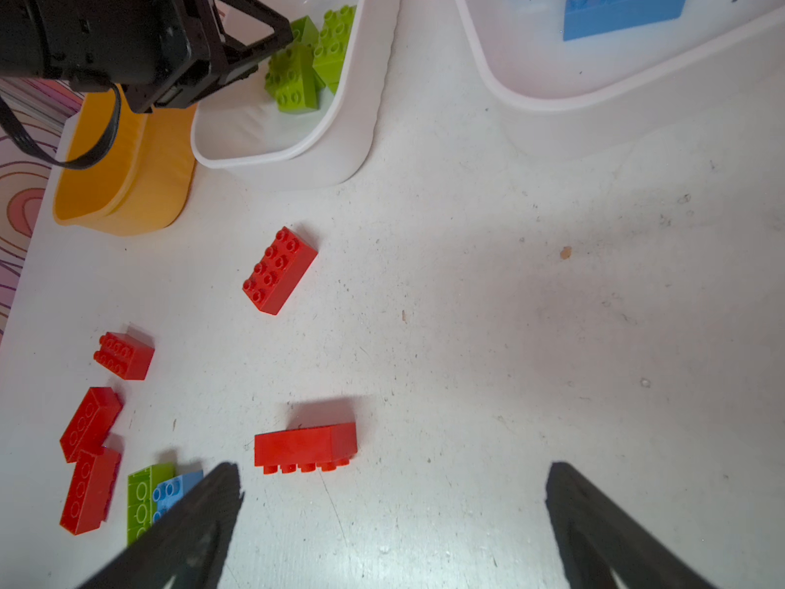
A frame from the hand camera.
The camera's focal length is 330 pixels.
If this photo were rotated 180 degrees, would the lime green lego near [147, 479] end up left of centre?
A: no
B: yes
A: no
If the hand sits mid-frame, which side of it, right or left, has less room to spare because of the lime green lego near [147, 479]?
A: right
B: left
B: left
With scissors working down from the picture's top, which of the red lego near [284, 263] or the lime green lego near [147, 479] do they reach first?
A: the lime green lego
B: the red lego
B: the red lego
